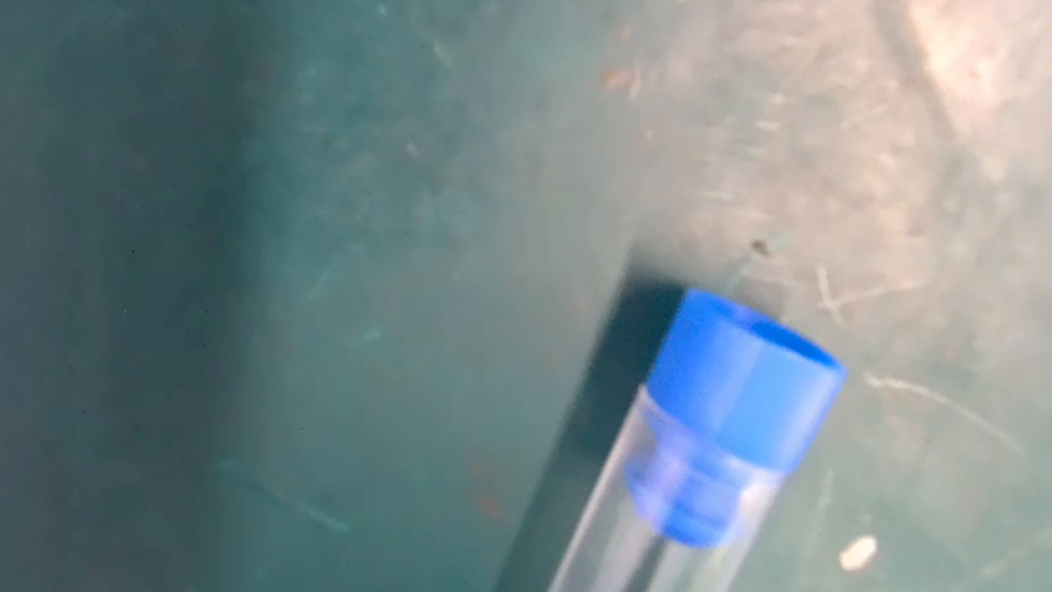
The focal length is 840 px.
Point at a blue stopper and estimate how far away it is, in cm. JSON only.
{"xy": [742, 384], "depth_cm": 7.8}
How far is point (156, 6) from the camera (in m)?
0.079
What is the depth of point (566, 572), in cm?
9.1
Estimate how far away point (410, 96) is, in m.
0.081
